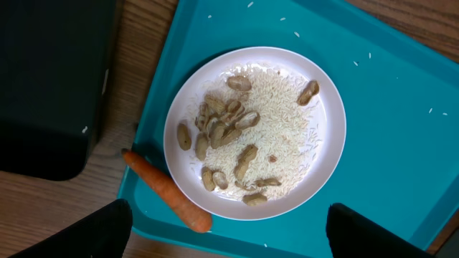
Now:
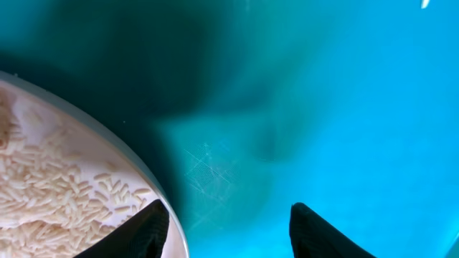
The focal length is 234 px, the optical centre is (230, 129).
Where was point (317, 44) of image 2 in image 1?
[396, 111]
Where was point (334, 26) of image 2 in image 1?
[403, 108]
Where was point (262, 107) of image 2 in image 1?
[371, 125]
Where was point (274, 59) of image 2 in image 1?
[382, 111]
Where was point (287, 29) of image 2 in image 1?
[390, 103]
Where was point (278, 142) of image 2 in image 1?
[369, 141]
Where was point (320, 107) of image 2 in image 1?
[388, 134]
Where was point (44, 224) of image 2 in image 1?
[286, 138]
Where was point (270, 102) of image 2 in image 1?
[374, 125]
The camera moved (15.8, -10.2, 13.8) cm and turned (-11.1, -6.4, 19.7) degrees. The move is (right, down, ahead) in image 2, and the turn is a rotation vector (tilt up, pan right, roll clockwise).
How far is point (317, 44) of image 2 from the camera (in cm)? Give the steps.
In image 1: (396, 111)
Lens distortion: small
With the camera's turn undone = (396, 111) rotated by (11.1, 6.4, -19.7) degrees = (424, -9)
Shift in x = 424 − 317 = 107 px
Pixels from centre = 424 − 230 = 194 px
Depth = (focal length × move right − pixels from centre × move ahead) / shift = (234 × 15.8 − 194 × 13.8) / 107 = (3697.2 − 2677.2) / 107 = 1020 / 107 = 9.5 cm
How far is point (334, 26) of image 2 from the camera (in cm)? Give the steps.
In image 1: (403, 108)
Lens distortion: small
With the camera's turn undone = (403, 108) rotated by (11.1, 6.4, -19.7) degrees = (431, -16)
Shift in x = 431 − 334 = 97 px
Pixels from centre = 431 − 230 = 201 px
Depth = (focal length × move right − pixels from centre × move ahead) / shift = (234 × 15.8 − 201 × 13.8) / 97 = (3697.2 − 2773.8) / 97 = 923.4 / 97 = 9.5 cm
